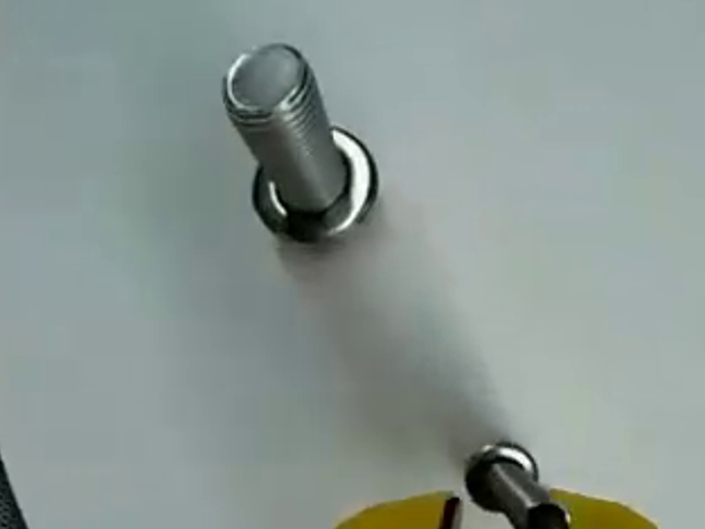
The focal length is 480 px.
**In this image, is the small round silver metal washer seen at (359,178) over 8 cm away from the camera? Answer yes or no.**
Yes

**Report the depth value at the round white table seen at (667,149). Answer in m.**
0.14 m from the camera.

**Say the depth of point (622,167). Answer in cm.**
Looks like 14 cm.

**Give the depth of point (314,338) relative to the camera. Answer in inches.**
Somewhere near 6 in.

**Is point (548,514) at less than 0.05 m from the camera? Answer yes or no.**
No

